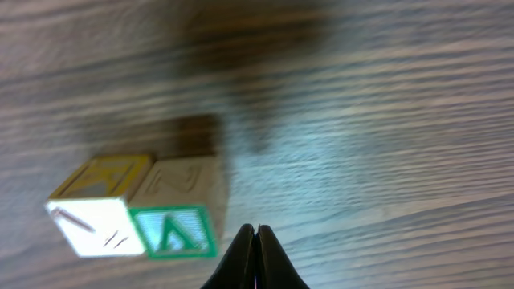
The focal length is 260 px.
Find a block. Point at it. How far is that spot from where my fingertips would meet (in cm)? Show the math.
Where the fingertips would meet: at (254, 239), depth ~ 9.5 cm
Block: at (86, 204), depth ~ 9.3 cm
Forward = object depth - fingertip depth = 9.3 - 9.5 = -0.2 cm
Right of the fingertips ~ -6.1 cm
Down from the fingertips ~ -1.3 cm
Straight-line distance = sqrt(forward**2 + right**2 + down**2) = sqrt((-0.2)**2 + (-6.1)**2 + (-1.3)**2) = 6.2 cm
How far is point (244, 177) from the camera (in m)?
0.122
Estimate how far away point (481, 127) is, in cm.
10.5
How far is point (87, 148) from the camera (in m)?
0.117
